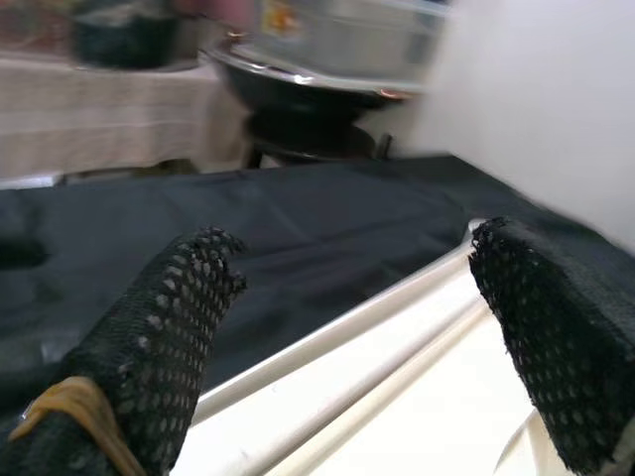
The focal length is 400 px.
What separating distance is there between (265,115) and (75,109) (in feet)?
1.218

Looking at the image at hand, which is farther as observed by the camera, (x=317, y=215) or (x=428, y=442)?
(x=317, y=215)

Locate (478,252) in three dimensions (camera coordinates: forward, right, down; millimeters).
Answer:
(96, 38, 4)

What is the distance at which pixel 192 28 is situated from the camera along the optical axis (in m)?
0.877

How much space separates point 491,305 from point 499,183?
2.064ft

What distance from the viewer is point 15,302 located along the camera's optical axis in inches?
11.04

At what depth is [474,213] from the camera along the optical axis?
0.541m

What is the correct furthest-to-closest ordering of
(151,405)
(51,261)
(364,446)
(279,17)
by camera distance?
(279,17)
(51,261)
(364,446)
(151,405)

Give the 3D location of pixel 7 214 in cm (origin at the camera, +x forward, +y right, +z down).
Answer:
(36.1, -28.0, -1.9)

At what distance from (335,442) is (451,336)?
11.6cm

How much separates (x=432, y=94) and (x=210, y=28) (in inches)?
21.27

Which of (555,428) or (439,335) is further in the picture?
(439,335)

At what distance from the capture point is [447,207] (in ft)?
1.775

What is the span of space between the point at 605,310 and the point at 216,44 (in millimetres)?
869

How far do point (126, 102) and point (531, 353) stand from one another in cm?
89.5

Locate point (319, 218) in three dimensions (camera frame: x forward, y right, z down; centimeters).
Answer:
(45.5, 0.2, -1.9)

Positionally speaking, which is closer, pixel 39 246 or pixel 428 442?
pixel 428 442

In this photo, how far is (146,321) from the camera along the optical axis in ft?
0.204

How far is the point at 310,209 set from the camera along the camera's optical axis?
18.38 inches

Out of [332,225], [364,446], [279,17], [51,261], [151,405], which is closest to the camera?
[151,405]

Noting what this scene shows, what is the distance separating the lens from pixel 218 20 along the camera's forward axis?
91.9 centimetres

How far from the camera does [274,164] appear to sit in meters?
0.814

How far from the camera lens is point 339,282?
36.7cm
